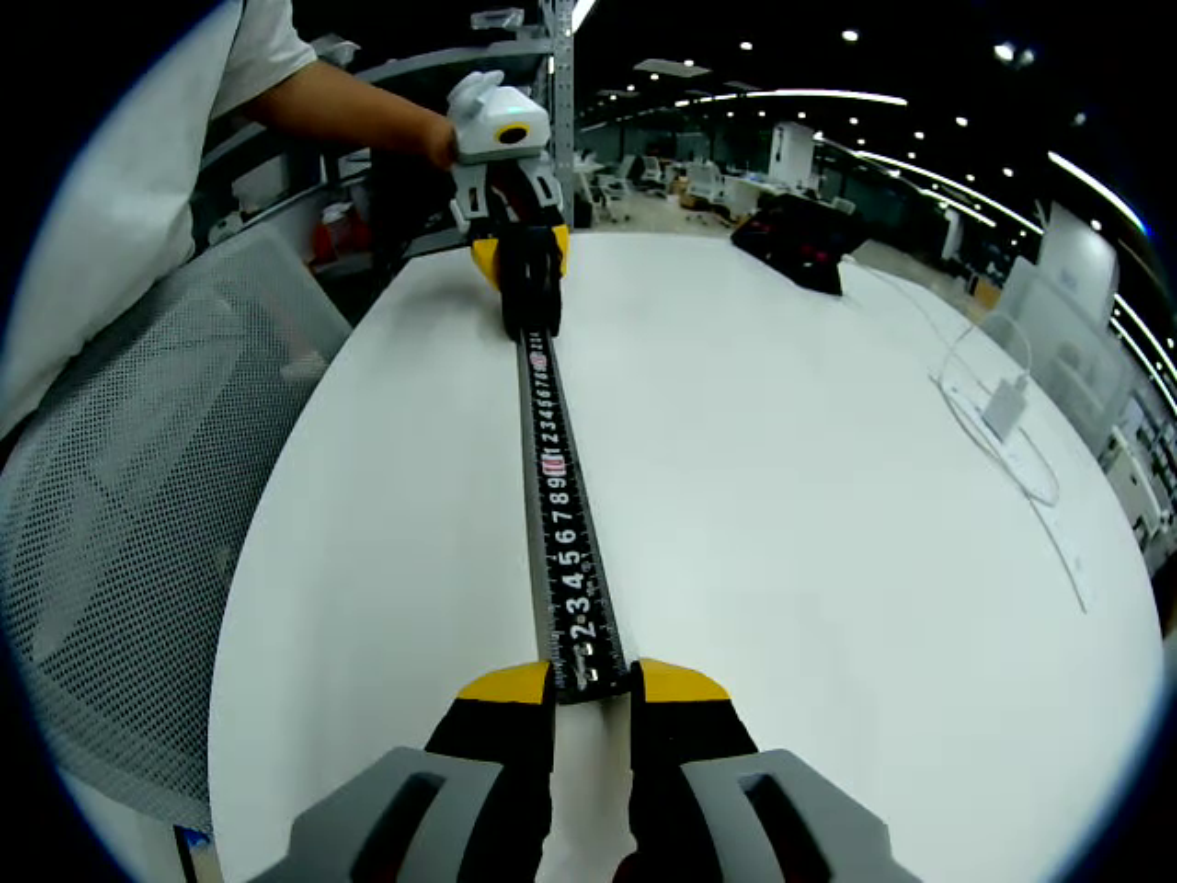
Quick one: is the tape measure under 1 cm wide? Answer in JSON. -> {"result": false}
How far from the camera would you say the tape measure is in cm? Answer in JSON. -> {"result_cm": 14}
